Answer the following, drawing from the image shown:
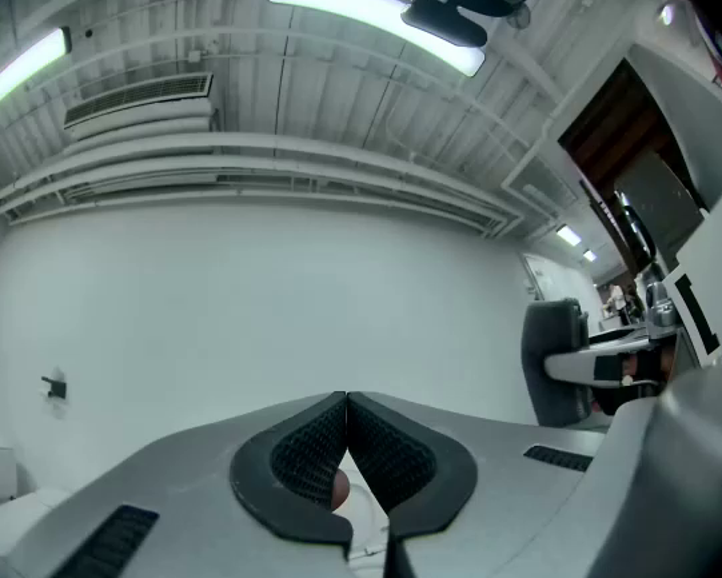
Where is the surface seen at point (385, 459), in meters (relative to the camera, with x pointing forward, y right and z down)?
(0.073, 0.012, 0.075)

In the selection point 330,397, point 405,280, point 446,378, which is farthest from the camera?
point 405,280

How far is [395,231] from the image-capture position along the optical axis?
1.77m

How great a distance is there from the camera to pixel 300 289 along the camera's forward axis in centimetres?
121.3

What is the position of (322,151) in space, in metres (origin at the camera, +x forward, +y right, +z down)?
(1.175, -0.242, -0.917)

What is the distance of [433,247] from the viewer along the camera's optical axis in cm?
185.7

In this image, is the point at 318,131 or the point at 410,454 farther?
the point at 318,131

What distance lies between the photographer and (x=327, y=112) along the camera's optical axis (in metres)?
1.19

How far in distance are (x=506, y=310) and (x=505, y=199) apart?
1.32 m

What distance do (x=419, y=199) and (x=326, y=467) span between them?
2101mm

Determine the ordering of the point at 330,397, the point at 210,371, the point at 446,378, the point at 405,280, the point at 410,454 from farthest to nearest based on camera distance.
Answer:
the point at 405,280 → the point at 446,378 → the point at 210,371 → the point at 330,397 → the point at 410,454

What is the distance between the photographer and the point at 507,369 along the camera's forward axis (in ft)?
4.94

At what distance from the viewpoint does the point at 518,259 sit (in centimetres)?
251.4

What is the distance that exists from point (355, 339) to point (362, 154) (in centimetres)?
124.0

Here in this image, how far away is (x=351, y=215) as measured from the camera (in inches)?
66.01

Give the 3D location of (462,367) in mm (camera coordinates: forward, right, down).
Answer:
(1348, 745, 568)

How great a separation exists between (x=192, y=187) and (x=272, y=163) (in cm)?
69.9

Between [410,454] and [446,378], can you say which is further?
[446,378]

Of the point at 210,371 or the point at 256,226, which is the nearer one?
the point at 210,371

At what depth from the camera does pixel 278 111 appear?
1.08 m

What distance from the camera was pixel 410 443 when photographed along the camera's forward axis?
62 millimetres

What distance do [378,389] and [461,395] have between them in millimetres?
638

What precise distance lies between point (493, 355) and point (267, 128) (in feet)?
8.31
